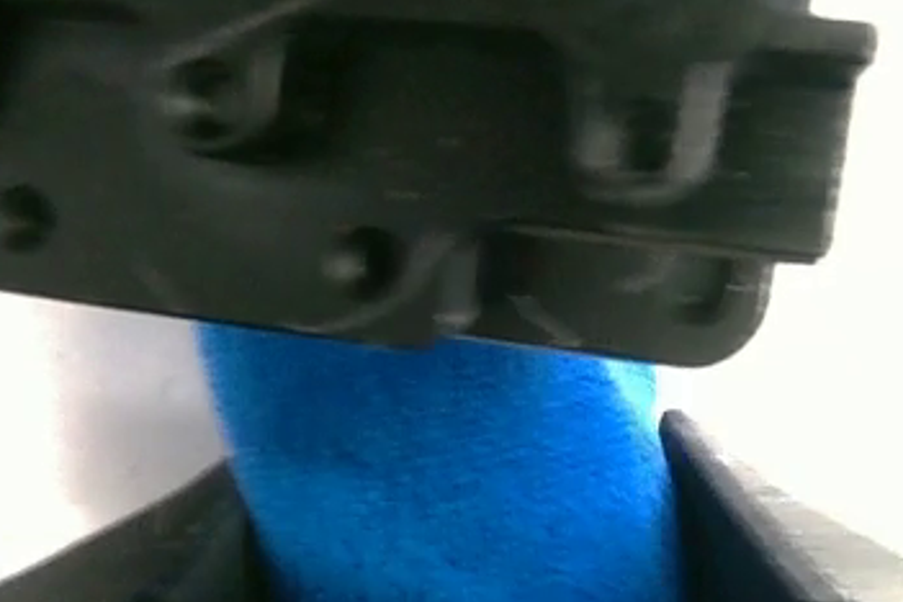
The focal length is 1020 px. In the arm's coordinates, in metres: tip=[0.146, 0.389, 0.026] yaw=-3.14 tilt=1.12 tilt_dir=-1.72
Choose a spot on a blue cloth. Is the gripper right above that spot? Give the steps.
Blue cloth: at (461, 497)
Spot straight below the gripper: (459, 445)
Offset right in the image: about -0.015 m
Offset up in the image: about -0.011 m
Image right, in the arm's axes = (cos(yaw), sin(yaw)) = (cos(-3.14), sin(-3.14)) = (-1.000, -0.002)
Image up, in the arm's axes = (-sin(yaw), cos(yaw)) = (0.002, -1.000)
Move = offset right * image right + offset up * image up = -0.015 * (-1.000, -0.002) + (-0.011) * (0.002, -1.000) = (0.015, 0.011) m
Goal = tip + move = (0.146, 0.389) + (0.015, 0.011) = (0.161, 0.400) m
Length of the move = sqrt(0.015^2 + 0.011^2) = 0.019 m
Lined up (within 0.02 m)? 0.019 < 0.02, so yes
